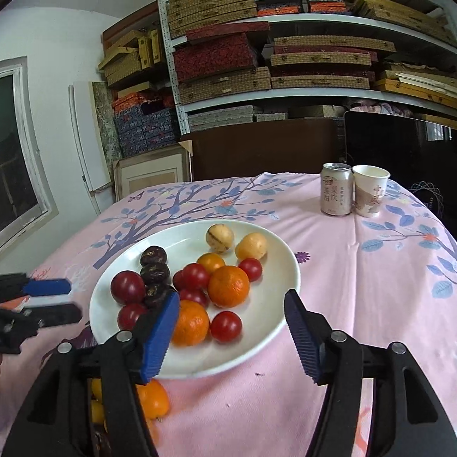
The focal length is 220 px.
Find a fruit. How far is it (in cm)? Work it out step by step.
Position in the image: (228, 287)
Endpoints: (209, 282), (248, 292)
Size in pixels = sqrt((248 - 209)^2 + (292 - 282)^2) = 40 px
Real size: about 4.1 cm
Depth = focal length * real size / size in pixels = 220 * 4.1 / 40 = 22.5 cm
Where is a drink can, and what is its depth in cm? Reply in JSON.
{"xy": [336, 198], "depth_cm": 35.5}
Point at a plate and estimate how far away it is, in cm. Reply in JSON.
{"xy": [262, 312], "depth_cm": 21.5}
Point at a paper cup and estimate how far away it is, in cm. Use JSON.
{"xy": [371, 179], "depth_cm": 30.2}
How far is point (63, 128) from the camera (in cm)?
95.5
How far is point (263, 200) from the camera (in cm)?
47.4
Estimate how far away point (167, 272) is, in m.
0.27
